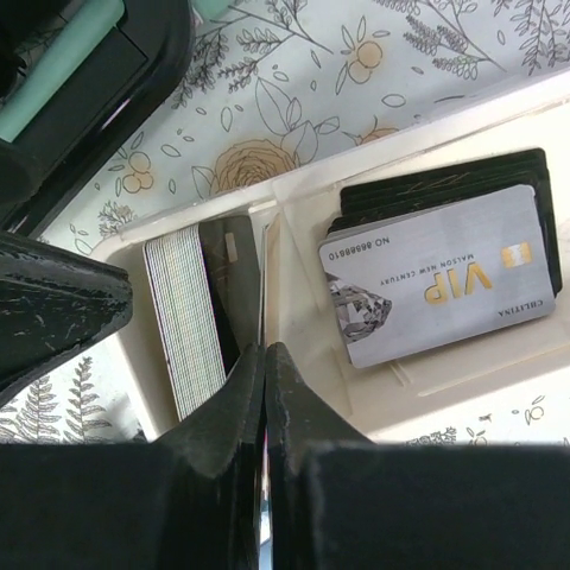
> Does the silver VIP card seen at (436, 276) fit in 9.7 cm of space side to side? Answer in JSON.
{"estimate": true}
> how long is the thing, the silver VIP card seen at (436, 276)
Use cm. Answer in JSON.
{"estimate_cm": 8.6}
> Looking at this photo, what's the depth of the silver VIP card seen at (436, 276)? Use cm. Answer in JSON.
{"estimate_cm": 20.7}
